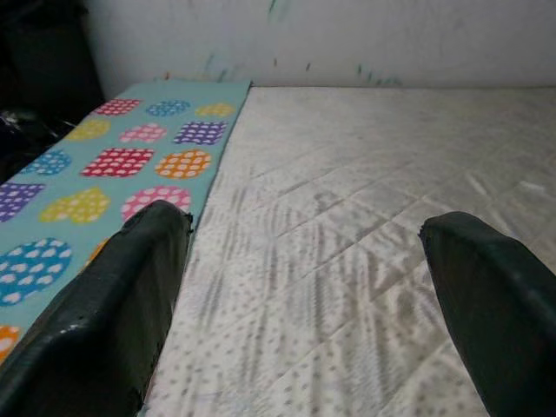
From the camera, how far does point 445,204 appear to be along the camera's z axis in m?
0.673

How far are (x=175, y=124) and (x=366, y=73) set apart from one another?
0.709m

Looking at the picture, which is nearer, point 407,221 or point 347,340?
point 347,340

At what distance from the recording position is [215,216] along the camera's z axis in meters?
0.660

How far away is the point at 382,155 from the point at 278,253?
0.414 m

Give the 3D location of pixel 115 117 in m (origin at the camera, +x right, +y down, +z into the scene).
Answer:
(-0.477, -0.260, 1.047)

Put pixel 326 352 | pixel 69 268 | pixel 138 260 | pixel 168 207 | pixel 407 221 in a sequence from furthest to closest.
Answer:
1. pixel 407 221
2. pixel 69 268
3. pixel 326 352
4. pixel 168 207
5. pixel 138 260

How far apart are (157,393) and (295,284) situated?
0.733 feet

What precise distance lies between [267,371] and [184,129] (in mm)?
727

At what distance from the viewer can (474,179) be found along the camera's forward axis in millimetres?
746

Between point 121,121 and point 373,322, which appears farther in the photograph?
point 121,121

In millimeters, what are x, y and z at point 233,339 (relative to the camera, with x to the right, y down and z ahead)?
(-55, 169, 449)

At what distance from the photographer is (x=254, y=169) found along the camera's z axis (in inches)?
31.44

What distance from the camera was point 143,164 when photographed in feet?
2.682

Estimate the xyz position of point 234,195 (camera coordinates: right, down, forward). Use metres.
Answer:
(-0.084, -0.019, 0.715)

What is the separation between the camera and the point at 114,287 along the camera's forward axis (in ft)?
0.199

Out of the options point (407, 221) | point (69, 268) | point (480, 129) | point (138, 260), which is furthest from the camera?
point (480, 129)

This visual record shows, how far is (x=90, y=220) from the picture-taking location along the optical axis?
652mm

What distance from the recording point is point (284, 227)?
629 mm

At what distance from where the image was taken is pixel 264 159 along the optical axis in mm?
836

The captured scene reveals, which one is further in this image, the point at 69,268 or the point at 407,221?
the point at 407,221

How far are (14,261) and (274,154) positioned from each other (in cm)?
54.8

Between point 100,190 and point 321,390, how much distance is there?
58.5 cm
